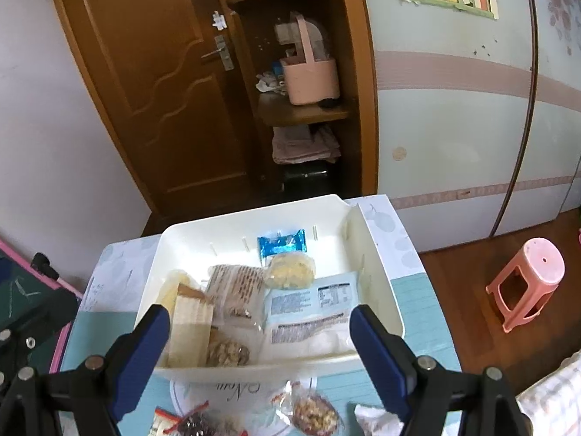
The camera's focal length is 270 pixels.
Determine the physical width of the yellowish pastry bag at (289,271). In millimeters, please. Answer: 67 mm
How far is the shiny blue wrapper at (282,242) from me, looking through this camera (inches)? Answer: 16.6 in
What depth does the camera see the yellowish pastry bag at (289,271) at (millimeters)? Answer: 349 mm
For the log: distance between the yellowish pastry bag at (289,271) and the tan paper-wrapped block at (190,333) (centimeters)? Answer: 15.3 cm
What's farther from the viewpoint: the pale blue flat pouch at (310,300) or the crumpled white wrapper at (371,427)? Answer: the pale blue flat pouch
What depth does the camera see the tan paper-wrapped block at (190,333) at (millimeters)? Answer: 318 mm
